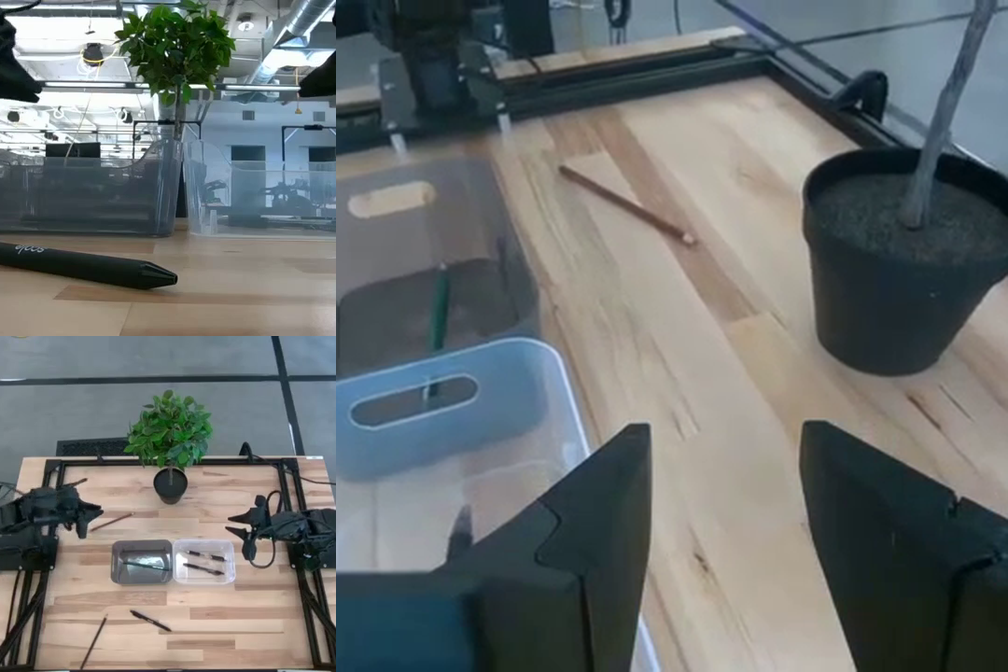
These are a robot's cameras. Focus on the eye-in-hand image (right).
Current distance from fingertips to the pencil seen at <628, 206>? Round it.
I'd put it at 17 in.
